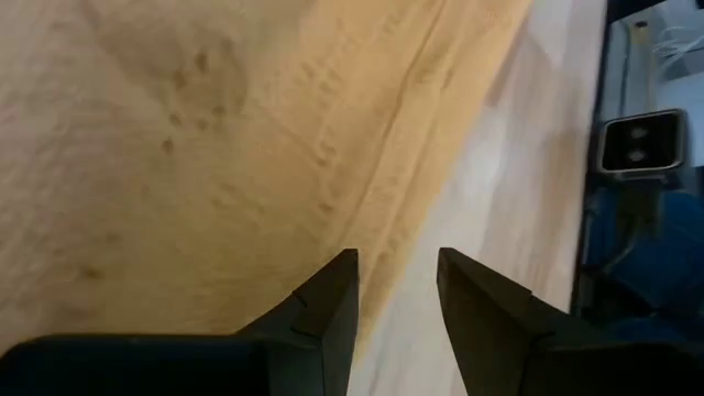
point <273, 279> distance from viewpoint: 4 in.
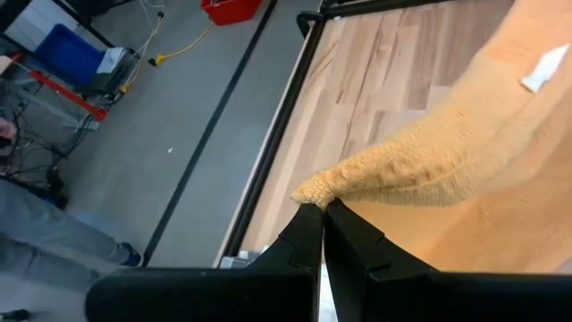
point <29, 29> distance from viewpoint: 107 in.
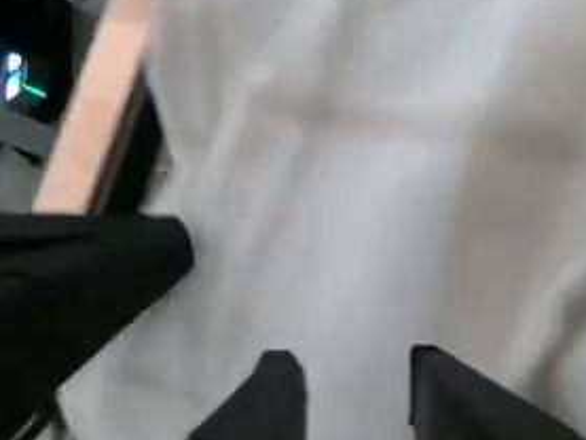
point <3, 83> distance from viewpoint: 82 in.
